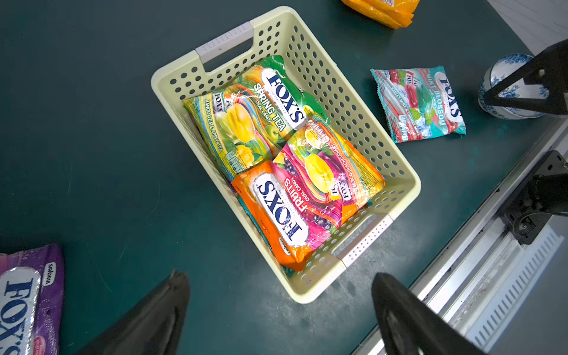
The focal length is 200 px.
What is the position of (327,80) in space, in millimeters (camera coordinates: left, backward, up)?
(-66, -283, 122)

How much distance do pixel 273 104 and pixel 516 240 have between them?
473mm

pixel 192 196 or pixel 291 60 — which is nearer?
pixel 192 196

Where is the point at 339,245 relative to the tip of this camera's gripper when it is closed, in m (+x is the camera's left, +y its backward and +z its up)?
(-0.074, -0.157, -0.037)

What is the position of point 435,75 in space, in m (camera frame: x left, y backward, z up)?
(-0.286, -0.366, 0.166)

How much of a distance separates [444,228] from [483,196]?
0.10 metres

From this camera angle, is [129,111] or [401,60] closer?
[129,111]

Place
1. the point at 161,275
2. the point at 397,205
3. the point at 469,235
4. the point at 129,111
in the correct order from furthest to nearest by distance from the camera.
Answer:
the point at 469,235 → the point at 129,111 → the point at 161,275 → the point at 397,205

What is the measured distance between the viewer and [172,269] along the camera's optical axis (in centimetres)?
26.4

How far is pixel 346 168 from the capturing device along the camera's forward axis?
0.875 feet

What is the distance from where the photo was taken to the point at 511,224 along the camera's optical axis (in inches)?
13.55

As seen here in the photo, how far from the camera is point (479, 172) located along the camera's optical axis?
0.37m

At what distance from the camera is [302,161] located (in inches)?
10.24

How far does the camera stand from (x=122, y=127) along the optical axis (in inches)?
11.22

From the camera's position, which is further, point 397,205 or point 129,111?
point 129,111

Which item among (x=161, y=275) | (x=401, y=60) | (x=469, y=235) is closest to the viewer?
(x=161, y=275)

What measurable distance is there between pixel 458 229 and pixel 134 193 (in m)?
0.51

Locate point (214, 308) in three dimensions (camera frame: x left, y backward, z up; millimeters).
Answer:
(88, -263, -170)

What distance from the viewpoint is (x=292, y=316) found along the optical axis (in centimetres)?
27.6

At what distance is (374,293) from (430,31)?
1.729 ft

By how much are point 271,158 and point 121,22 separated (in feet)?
1.03

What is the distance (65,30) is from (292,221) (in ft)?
1.40

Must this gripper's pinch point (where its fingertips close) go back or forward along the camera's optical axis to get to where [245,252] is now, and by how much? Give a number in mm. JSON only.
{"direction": "forward", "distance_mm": 186}

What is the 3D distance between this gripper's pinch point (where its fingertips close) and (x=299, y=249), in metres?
0.15

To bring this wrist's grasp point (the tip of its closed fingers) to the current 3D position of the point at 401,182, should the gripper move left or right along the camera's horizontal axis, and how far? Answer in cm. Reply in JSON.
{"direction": "right", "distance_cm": 16.3}

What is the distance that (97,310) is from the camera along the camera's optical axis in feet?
0.80

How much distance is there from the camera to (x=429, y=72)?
365 millimetres
